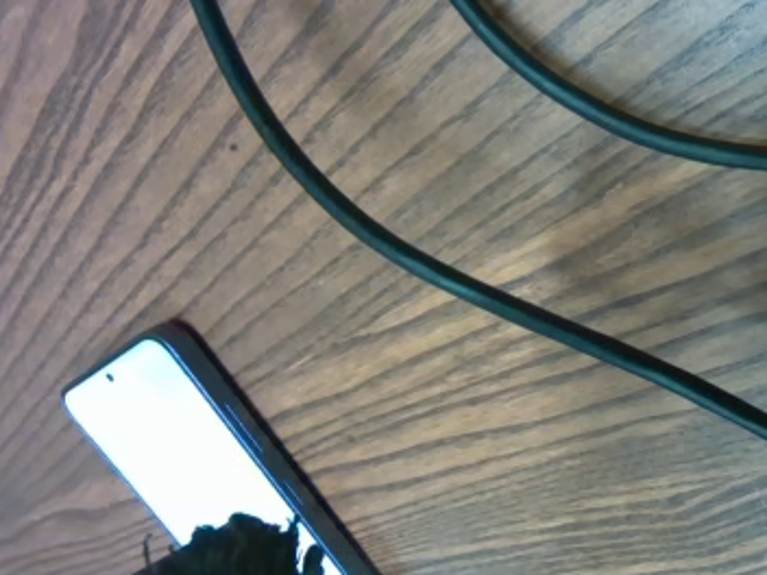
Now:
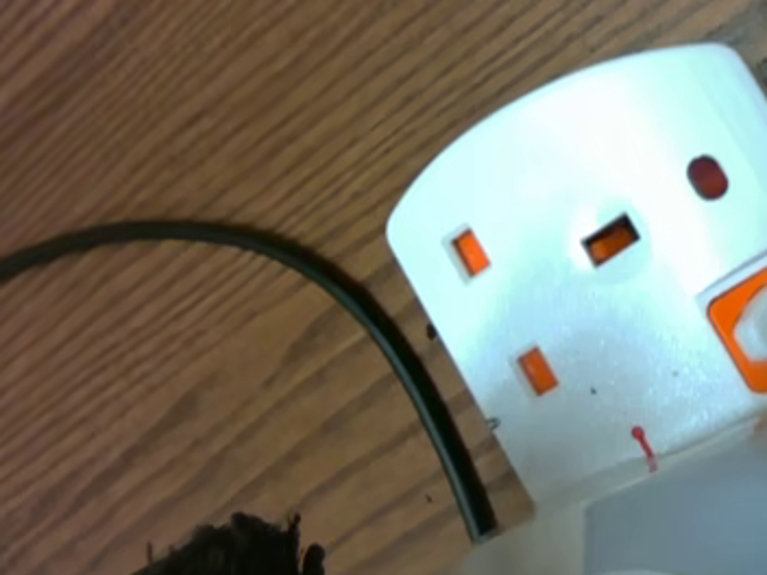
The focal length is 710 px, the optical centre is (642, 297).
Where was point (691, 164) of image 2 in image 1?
out of view
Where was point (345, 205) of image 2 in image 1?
out of view
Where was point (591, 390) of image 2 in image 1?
out of view
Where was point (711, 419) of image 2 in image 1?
out of view
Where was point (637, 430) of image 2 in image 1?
out of view
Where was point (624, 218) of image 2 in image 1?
out of view
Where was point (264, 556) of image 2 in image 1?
on the gripper
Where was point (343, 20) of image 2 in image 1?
out of view
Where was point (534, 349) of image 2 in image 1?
out of view
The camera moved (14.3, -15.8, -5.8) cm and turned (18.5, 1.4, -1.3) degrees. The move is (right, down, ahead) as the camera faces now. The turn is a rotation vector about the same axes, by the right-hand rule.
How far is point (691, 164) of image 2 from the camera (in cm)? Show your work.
Same point in image 1: out of view, so can't triangulate
Depth by eye ≈ 10.3 cm
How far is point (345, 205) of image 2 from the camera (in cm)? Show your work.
Same point in image 1: out of view, so can't triangulate
Depth by eye ≈ 15.3 cm
